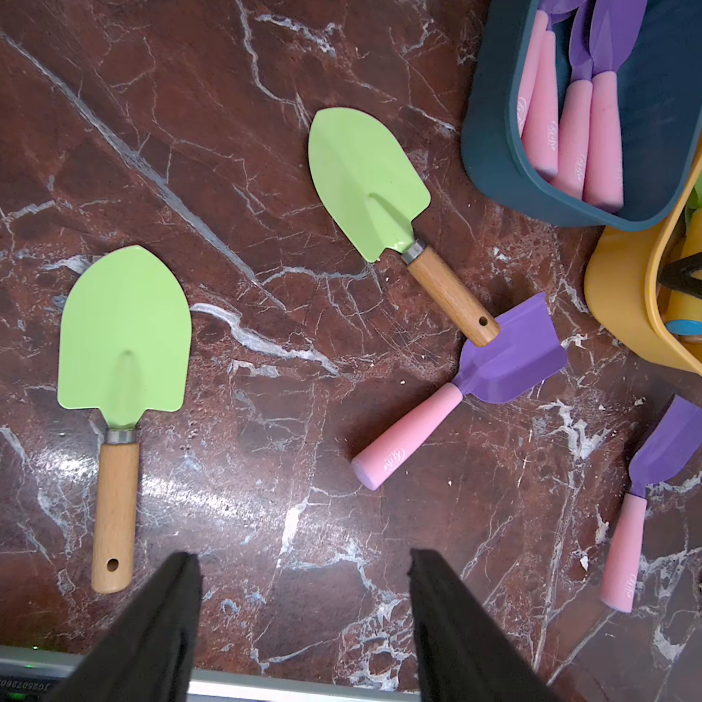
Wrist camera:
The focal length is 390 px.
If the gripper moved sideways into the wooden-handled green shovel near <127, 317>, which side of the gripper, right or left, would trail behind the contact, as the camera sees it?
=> right
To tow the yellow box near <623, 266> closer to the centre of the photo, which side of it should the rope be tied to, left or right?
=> left
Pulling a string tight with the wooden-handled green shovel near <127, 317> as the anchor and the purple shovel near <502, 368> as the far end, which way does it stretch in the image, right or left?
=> right
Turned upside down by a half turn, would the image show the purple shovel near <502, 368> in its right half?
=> no
